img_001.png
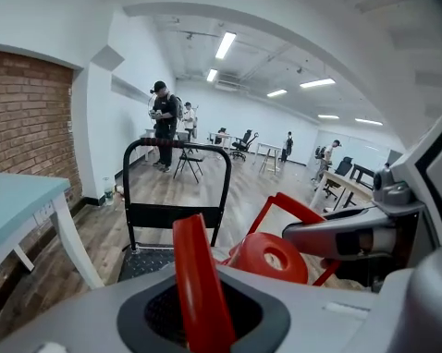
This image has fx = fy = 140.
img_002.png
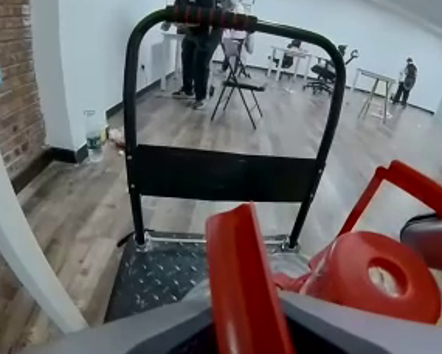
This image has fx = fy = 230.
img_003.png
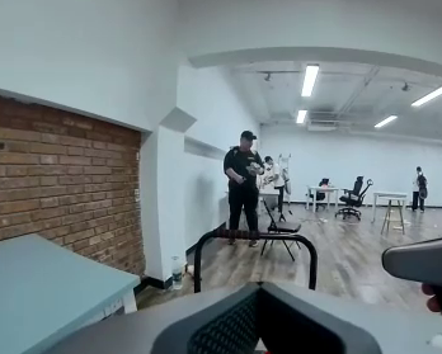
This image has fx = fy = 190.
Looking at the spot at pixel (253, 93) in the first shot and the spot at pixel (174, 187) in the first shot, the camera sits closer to the spot at pixel (174, 187) in the first shot.
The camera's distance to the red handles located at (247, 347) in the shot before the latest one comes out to 0.06 metres.
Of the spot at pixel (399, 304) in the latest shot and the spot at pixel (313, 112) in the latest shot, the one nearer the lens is the spot at pixel (399, 304) in the latest shot.
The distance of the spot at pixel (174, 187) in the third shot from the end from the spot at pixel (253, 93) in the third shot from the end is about 5.35 metres.
